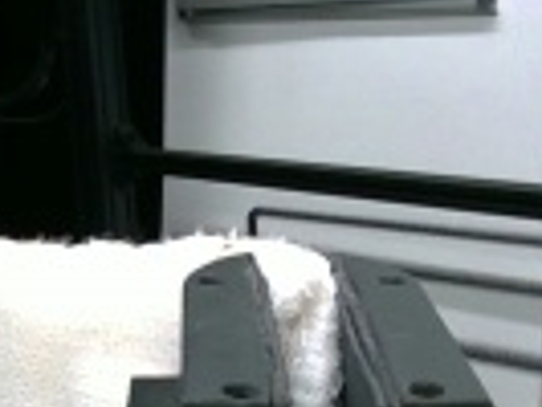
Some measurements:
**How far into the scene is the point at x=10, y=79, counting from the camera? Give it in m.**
I'd say 1.55 metres.

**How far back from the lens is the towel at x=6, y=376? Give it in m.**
Somewhere near 0.15 metres.

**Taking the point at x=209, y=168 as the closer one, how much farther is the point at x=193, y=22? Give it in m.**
Around 0.33 metres deeper.

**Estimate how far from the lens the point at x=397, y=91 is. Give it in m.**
About 1.51 metres from the camera.

